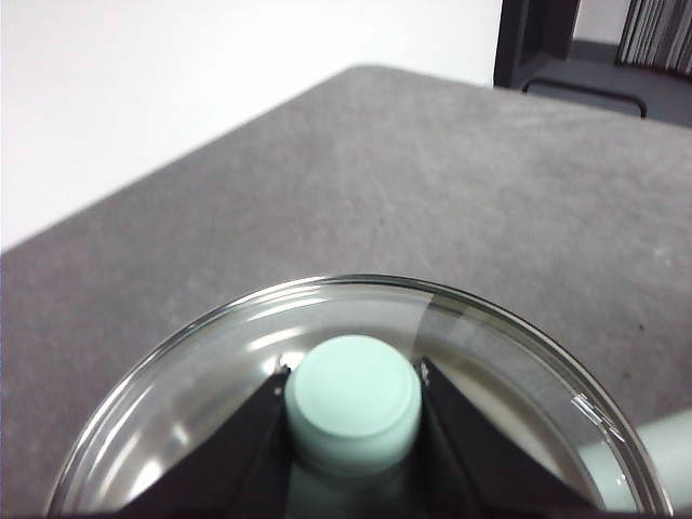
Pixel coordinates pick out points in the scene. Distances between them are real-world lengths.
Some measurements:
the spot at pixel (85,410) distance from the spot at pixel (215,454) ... 319 mm
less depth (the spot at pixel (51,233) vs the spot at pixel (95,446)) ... The spot at pixel (95,446)
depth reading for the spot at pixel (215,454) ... 81 mm
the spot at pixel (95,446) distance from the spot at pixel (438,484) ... 109 mm
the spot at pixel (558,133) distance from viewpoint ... 626 mm
